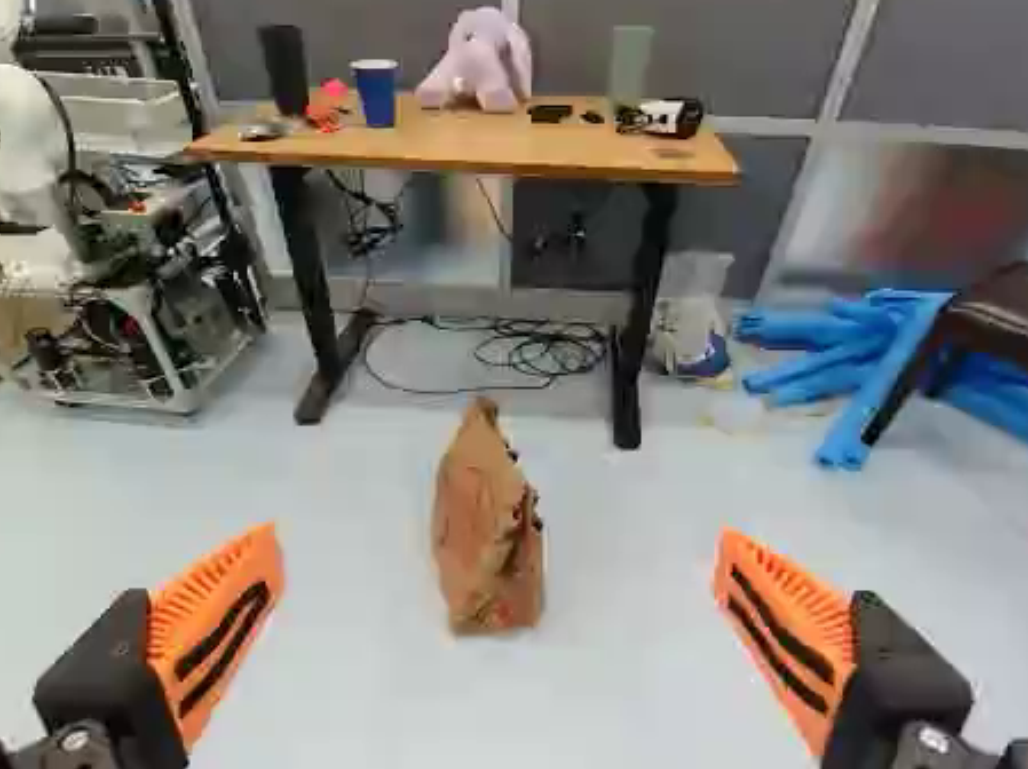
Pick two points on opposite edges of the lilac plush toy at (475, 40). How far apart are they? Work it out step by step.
Actual size: about 22.7 cm
Edges: (473, 99), (477, 7)
Size in the image = sqrt((477 - 473)^2 + (99 - 7)^2) = 92 px
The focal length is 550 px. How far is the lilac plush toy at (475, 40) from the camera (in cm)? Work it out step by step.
Distance from the camera = focal length * actual size / size in the image = 550 * 22.7 / 92 = 135.7 cm
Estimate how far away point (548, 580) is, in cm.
115.8
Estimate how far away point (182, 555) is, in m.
1.21
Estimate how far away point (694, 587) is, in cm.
115.1
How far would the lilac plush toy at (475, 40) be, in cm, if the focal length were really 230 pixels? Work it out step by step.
Distance from the camera = focal length * actual size / size in the image = 230 * 22.7 / 92 = 56.8 cm
